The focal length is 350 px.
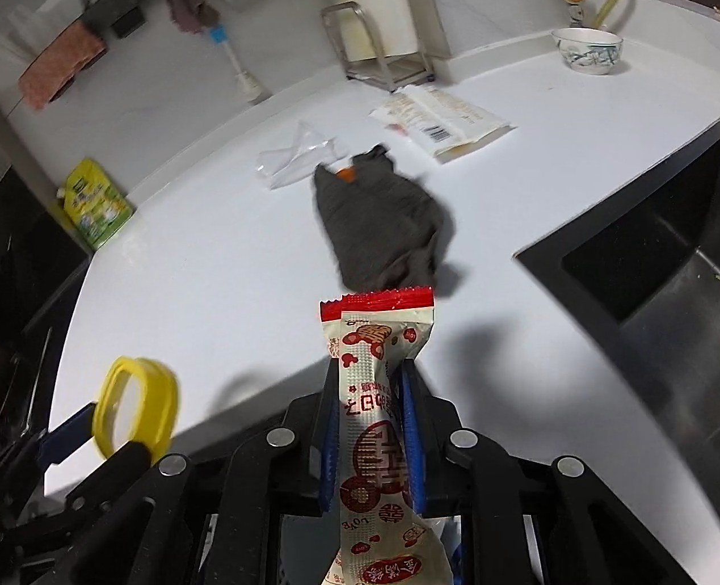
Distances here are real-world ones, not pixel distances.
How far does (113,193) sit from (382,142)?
585mm

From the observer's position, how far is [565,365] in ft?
0.56

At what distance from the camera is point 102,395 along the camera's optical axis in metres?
0.17

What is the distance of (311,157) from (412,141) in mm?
126

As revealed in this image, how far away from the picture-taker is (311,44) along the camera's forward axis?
1.852 feet

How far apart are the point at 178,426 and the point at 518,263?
290 mm

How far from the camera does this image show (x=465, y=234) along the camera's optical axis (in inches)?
10.20

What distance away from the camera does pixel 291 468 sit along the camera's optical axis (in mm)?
71

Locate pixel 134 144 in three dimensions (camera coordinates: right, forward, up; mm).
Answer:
(-467, 563, 303)

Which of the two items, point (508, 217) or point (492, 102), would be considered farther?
point (492, 102)

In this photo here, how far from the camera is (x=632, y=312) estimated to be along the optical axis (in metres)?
0.17

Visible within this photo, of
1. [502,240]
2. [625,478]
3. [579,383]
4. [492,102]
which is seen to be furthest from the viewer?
[492,102]

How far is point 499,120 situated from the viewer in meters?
0.32

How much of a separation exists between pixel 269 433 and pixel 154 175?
2.416 feet

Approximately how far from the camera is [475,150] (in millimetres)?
323

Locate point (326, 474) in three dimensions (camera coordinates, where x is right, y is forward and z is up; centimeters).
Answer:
(-0.8, 7.0, -4.1)

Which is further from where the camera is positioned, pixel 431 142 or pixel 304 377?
pixel 431 142

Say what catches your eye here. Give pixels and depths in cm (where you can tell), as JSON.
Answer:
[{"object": "red-and-cream snack wrapper", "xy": [376, 442], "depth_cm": 9.4}, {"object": "black sink", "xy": [708, 314]}]
